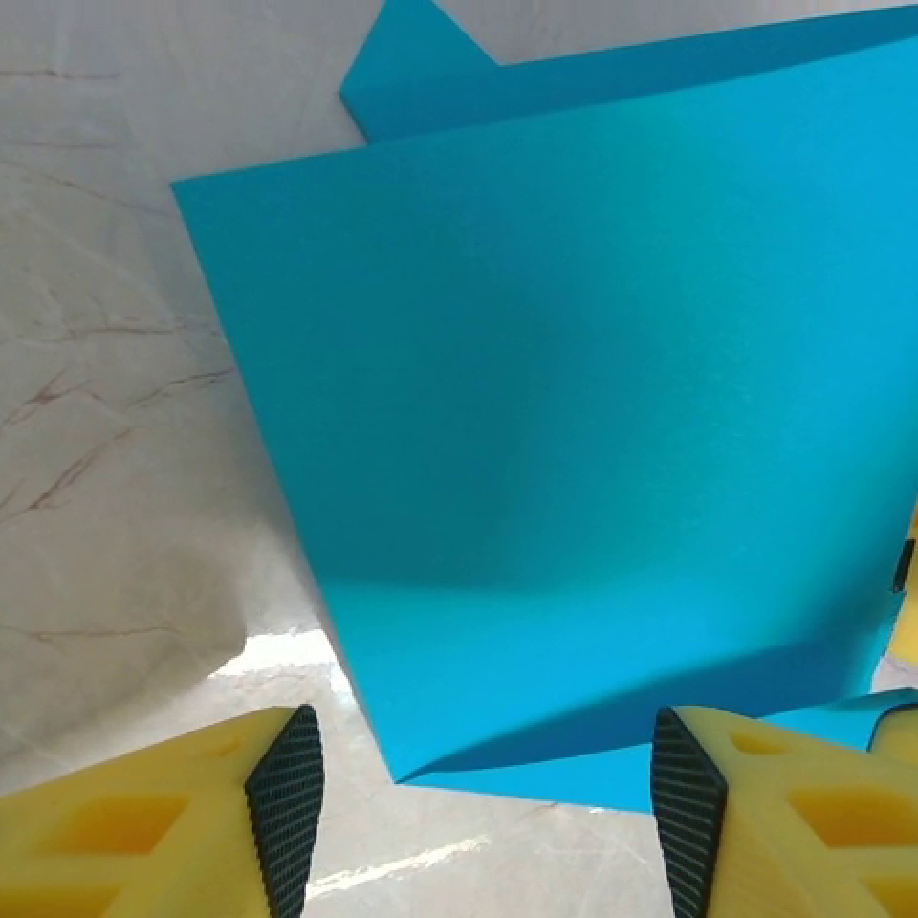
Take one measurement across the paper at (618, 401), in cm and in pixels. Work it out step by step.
Real size ≈ 12.7 cm
Endpoints: (618, 48), (618, 808)
Size in pixels = 808 - 48 = 760 px
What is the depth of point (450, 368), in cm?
9.6
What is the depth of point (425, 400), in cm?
9.7
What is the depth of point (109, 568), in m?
0.091
